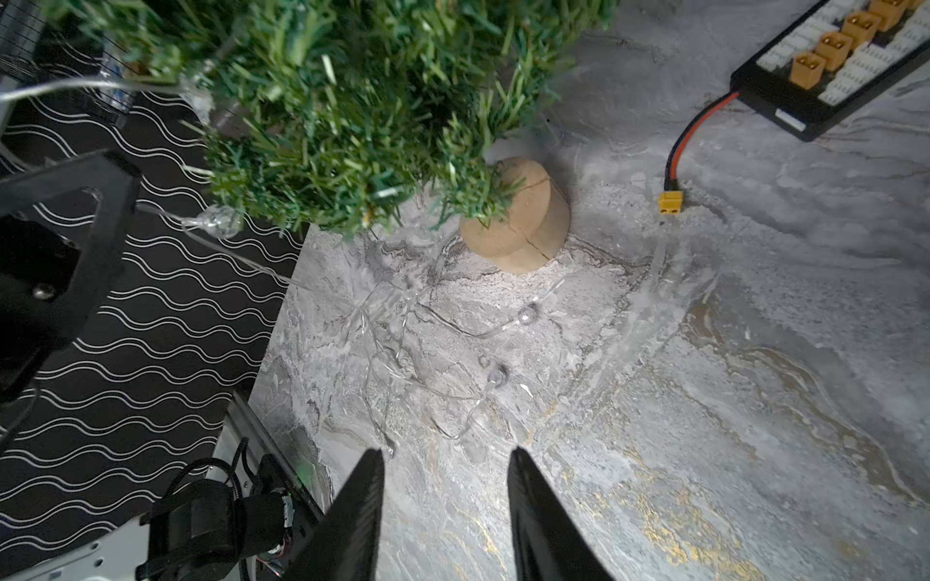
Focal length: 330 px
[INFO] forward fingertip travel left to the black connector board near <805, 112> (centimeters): 17.3
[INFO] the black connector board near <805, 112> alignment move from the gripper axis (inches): 8.9 to the right, then 3.4 up
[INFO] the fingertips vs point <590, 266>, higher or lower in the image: lower
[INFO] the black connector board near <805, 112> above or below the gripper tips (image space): above
